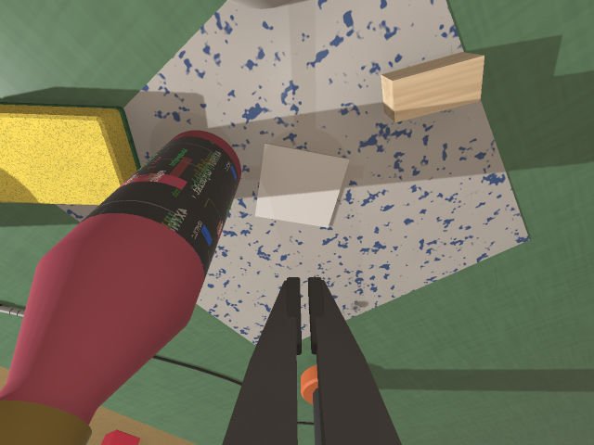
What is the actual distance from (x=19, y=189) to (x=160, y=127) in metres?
0.110

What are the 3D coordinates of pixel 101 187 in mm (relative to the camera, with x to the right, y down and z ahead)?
(-142, -25, 207)

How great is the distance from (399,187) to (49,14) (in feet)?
0.879

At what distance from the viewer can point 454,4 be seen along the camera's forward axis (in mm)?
174

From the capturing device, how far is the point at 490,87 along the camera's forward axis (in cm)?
20.0

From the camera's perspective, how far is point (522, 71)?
0.639 feet

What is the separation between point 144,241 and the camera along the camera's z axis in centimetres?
11.1

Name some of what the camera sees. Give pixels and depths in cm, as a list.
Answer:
- tile (299, 184): 23.9 cm
- block (432, 86): 17.3 cm
- bottle (117, 290): 9.8 cm
- sponge (63, 153): 19.3 cm
- nut (355, 306): 32.2 cm

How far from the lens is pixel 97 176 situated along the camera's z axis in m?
0.202

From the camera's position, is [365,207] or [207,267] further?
[365,207]

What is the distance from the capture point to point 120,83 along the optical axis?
198 mm

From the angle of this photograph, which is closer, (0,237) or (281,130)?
(281,130)

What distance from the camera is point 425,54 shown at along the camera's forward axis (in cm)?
18.8

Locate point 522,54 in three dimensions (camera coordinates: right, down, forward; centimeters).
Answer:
(14.9, -11.2, 18.9)

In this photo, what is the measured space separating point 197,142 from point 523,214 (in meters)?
0.287

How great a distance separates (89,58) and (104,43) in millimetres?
16

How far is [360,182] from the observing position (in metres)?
0.240
